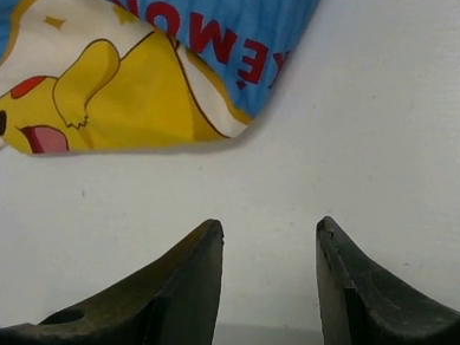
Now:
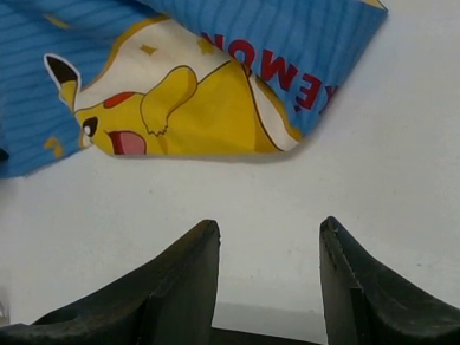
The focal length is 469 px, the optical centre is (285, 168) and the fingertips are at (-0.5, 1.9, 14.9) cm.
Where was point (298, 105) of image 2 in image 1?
[241, 80]
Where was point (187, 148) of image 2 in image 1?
[115, 141]
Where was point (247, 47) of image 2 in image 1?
[170, 11]
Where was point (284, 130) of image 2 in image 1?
[227, 112]
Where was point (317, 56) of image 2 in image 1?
[260, 15]
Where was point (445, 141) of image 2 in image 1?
[427, 111]
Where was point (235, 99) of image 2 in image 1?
[164, 78]
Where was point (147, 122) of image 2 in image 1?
[63, 113]
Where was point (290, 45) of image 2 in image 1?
[224, 4]
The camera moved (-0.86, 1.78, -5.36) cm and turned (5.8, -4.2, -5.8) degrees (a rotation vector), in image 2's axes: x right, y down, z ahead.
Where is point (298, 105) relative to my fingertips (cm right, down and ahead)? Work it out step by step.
Same point in image 1: (241, 80)
Lens distortion: small
Without the rotation = (241, 80) rotated by (-5.8, 4.2, 5.8) degrees = (282, 126)
Shift in y = 126 − 105 = 21 px
Pixels from centre = 126 − 168 = -42 px
Depth = (focal length × move down − pixels from centre × move ahead) / shift = (469 × 1.78 − (-42) × (-5.36)) / 21 = (834.82 − 225.12) / 21 = 609.7 / 21 = 29.0 cm
Right of the camera = (x − centre x) × depth / focal length = (298 − 285) × 29.0 / 469 = 0.8 cm
Down from the camera = (y − centre y) × depth / focal length = (105 − 168) × 29.0 / 469 = -3.9 cm
From the fingertips = (right, down, depth) − fingertips = (0.8, -3.9, 29.0) − (-0.5, 1.9, 14.9) = (1.3, -5.8, 14.1) cm
Between the fingers? no
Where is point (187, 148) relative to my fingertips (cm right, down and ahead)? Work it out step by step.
Same point in image 1: (115, 141)
Lens distortion: small
Without the rotation = (115, 141) rotated by (-5.8, 4.2, 5.8) degrees = (154, 174)
Shift in x = 154 − 187 = -33 px
Pixels from centre = 154 − 285 = -131 px
Depth = (focal length × move right − pixels from centre × move ahead) / shift = (469 × (-0.86) − (-131) × (-5.36)) / (-33) = (-403.34 − 702.16) / (-33) = -1105.5 / (-33) = 33.5 cm
Right of the camera = (x − centre x) × depth / focal length = (187 − 285) × 33.5 / 469 = -7.0 cm
Down from the camera = (y − centre y) × depth / focal length = (148 − 168) × 33.5 / 469 = -1.4 cm
From the fingertips = (right, down, depth) − fingertips = (-7.0, -1.4, 33.5) − (-0.5, 1.9, 14.9) = (-6.5, -3.3, 18.6) cm
Between the fingers? no
